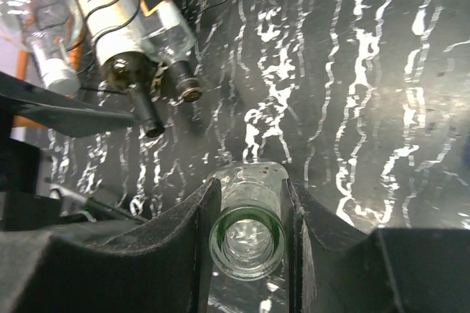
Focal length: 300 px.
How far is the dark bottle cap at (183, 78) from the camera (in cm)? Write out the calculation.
Physical size: about 5.5 cm
Endpoints: (175, 62), (195, 100)
Size in pixels = sqrt((195 - 175)^2 + (100 - 62)^2) = 43 px
Depth = focal length * physical size / size in pixels = 300 * 5.5 / 43 = 38.4 cm
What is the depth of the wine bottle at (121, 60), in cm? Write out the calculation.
Physical size: about 6.4 cm
Endpoints: (102, 71), (142, 50)
Size in pixels = sqrt((142 - 102)^2 + (71 - 50)^2) = 45 px
Depth = focal length * physical size / size in pixels = 300 * 6.4 / 45 = 42.7 cm
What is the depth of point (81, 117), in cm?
25.3
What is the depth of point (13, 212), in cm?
21.9
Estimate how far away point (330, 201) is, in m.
0.372
